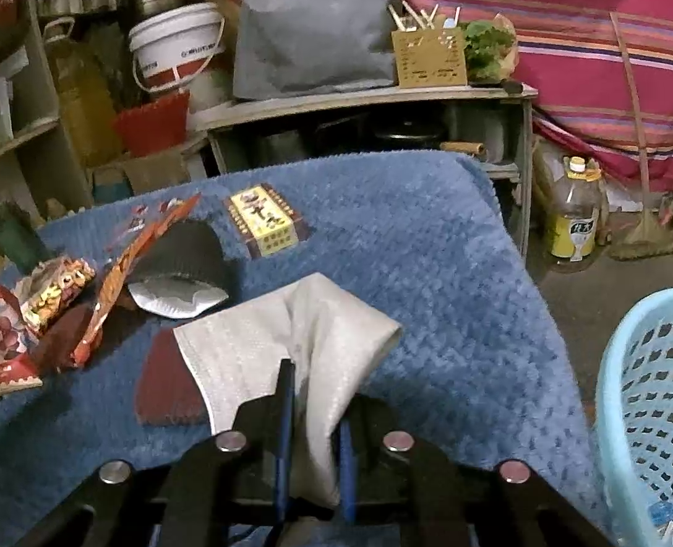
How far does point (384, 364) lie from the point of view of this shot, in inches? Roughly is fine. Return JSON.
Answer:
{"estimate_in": 8}
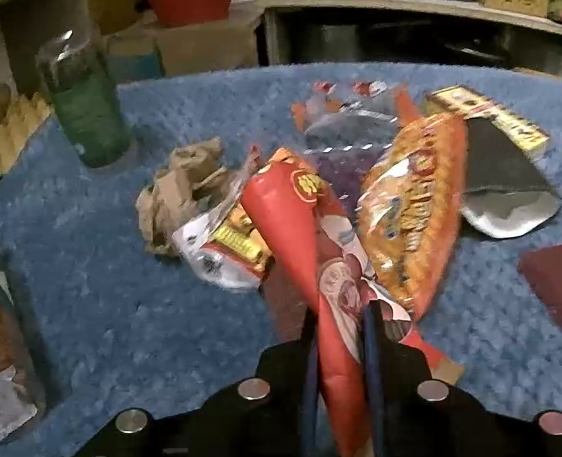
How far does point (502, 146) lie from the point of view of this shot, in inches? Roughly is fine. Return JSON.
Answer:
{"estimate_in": 9}
